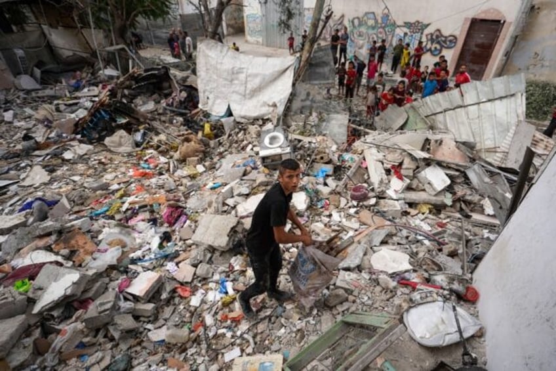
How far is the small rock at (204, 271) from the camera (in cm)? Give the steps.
Opposite edges: (195, 270), (214, 270)
Physical size ≈ 24.7 cm
Apparent size = 214 - 195 = 19 px
Focal length ≈ 280 px
Distance from the camera = focal length · physical size / apparent size = 280 · 24.7 / 19 = 364.0 cm
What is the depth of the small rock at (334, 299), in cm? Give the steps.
Opposite edges: (324, 303), (346, 292)
Physical size ≈ 28.5 cm
Apparent size = √((346 - 324)² + (303 - 292)²) = 25 px
Distance from the camera = focal length · physical size / apparent size = 280 · 28.5 / 25 = 319.2 cm
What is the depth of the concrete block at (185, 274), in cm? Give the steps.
Opposite edges: (190, 264), (180, 282)
Physical size ≈ 26.5 cm
Apparent size = √((190 - 180)² + (282 - 264)²) = 21 px
Distance from the camera = focal length · physical size / apparent size = 280 · 26.5 / 21 = 353.3 cm
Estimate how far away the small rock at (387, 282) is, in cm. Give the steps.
Opposite edges: (378, 276), (395, 287)
Physical size ≈ 24.7 cm
Apparent size = √((395 - 378)² + (287 - 276)²) = 20 px
Distance from the camera = focal length · physical size / apparent size = 280 · 24.7 / 20 = 345.8 cm
